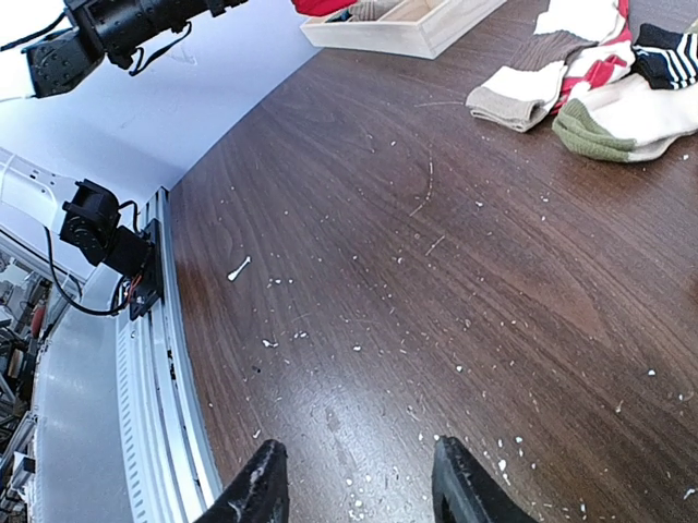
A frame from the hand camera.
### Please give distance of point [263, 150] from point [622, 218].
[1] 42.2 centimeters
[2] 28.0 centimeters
[1] 42.2 centimeters

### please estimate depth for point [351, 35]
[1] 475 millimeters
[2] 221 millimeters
[1] 475 millimeters

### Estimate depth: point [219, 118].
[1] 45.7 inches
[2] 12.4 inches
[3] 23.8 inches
[3] 23.8 inches

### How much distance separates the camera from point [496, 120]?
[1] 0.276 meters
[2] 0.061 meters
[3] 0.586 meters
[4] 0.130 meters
[1] 0.276 meters

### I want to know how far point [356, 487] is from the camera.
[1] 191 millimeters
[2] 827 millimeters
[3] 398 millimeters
[1] 191 millimeters

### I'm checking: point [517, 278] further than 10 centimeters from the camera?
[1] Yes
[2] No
[1] Yes

